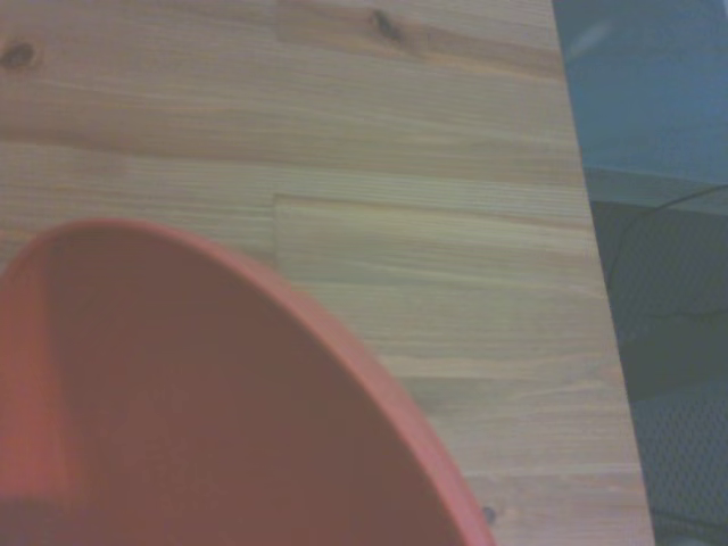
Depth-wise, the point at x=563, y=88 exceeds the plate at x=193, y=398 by 22 cm.
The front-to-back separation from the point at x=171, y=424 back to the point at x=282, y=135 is 14 cm.
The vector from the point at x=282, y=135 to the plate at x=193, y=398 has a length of 19 cm.
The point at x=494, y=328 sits 35 cm from the camera.
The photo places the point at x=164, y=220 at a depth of 32 cm.
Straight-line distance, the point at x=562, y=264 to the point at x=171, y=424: 24 cm.
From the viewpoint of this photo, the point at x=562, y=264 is 38 cm away.
